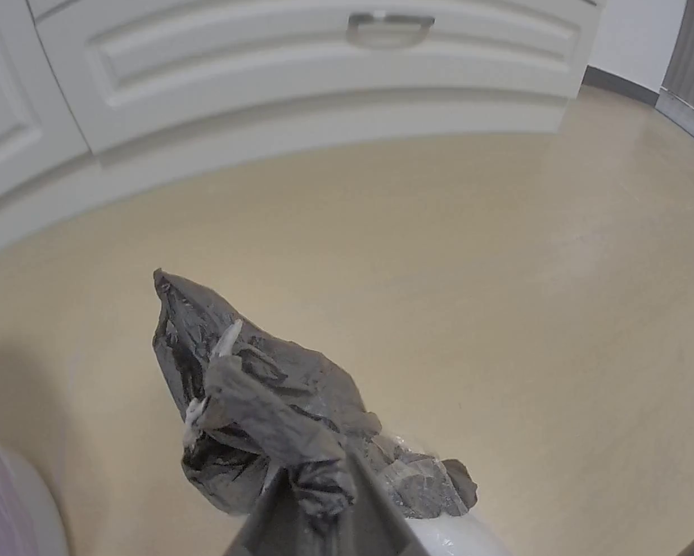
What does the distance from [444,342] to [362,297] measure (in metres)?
0.074

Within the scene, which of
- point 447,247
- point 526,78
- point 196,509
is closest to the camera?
point 196,509

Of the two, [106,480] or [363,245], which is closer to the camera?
[106,480]

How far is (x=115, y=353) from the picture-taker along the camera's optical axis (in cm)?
20.1

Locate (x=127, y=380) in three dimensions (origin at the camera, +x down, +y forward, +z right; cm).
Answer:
(8.1, 18.7, -17.5)

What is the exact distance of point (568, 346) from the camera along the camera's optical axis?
0.685ft

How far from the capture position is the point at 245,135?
355 millimetres

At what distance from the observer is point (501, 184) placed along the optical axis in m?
0.358

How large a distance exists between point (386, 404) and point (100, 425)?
21.9 cm

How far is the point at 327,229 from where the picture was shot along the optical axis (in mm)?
293

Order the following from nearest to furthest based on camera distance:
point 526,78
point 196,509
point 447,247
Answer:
point 196,509
point 447,247
point 526,78

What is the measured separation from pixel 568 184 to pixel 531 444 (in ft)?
1.291

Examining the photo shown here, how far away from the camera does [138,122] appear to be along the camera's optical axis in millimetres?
281

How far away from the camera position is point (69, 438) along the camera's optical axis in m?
0.150

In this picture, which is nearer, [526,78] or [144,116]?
[144,116]

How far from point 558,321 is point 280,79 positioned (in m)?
0.390

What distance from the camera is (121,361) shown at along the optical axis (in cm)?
19.7

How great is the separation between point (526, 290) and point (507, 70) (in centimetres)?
36.3

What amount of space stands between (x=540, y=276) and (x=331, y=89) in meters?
0.324

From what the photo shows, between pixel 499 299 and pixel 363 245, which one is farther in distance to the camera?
pixel 363 245

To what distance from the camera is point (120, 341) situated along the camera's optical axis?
209 millimetres

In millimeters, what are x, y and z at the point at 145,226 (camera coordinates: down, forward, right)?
(-66, 305, -244)

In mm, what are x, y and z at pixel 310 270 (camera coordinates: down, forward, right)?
(-6, 258, -32)
